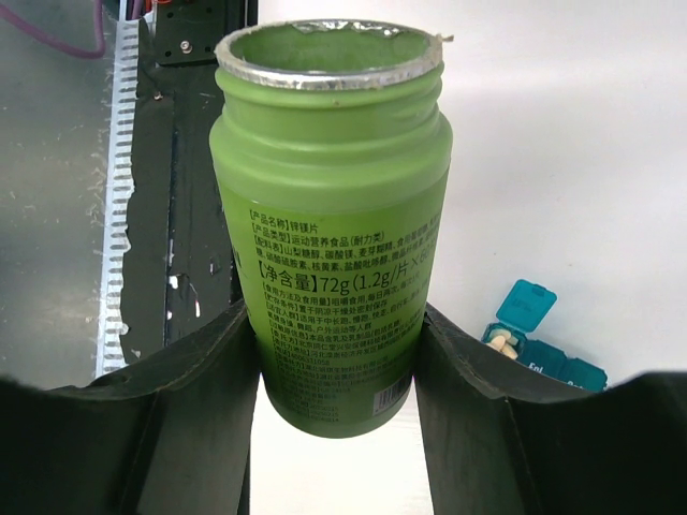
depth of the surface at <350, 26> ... 0.091 metres
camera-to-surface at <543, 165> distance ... 0.333 metres
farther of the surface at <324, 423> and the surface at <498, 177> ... The surface at <498, 177>
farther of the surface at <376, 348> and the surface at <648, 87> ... The surface at <648, 87>
